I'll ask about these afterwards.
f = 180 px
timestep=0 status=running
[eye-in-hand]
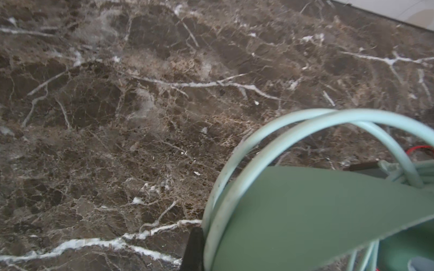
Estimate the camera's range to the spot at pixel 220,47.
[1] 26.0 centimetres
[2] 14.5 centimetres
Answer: 1
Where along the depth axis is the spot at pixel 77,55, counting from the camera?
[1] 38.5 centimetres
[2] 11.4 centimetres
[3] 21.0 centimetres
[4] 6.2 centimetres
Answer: 3
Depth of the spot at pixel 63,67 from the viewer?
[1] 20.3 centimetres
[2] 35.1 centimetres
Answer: 1
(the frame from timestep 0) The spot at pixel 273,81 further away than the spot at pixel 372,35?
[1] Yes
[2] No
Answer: 2
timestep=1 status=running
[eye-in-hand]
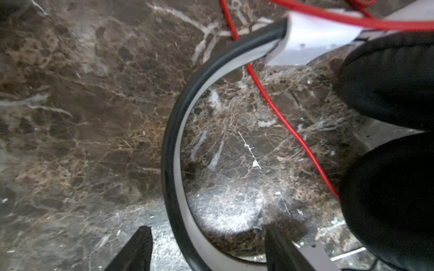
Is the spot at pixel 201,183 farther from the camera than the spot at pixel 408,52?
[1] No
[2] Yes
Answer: 2
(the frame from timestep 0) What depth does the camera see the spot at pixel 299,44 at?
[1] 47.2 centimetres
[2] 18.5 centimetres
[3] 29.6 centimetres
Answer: 3
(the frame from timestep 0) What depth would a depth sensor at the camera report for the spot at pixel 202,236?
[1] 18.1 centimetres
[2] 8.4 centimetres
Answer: 2
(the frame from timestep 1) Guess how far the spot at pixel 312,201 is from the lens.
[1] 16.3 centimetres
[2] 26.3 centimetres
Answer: 1
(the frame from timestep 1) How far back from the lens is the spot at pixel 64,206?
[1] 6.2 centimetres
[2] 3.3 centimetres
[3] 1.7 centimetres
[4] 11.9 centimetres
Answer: 4
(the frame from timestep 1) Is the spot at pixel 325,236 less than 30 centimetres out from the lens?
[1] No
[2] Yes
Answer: 2
